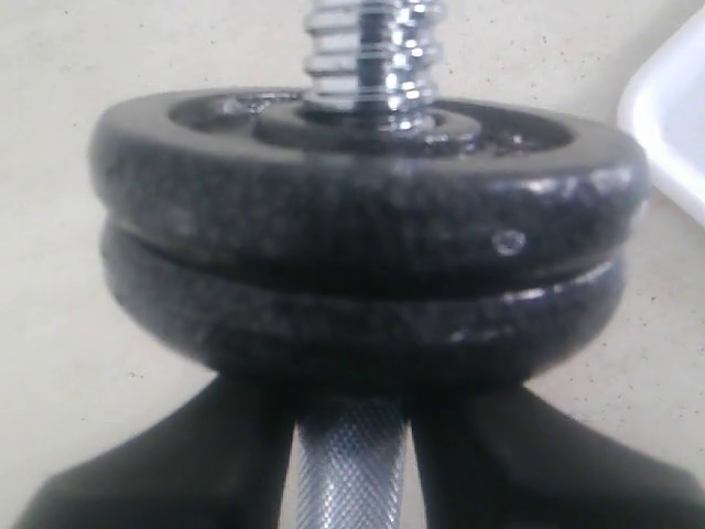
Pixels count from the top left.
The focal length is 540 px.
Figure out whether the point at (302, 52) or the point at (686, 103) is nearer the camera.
point at (686, 103)
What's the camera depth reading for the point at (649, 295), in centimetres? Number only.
22.5
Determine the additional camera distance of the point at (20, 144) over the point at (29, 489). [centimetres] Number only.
4.3
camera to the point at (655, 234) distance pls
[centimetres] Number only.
23.1
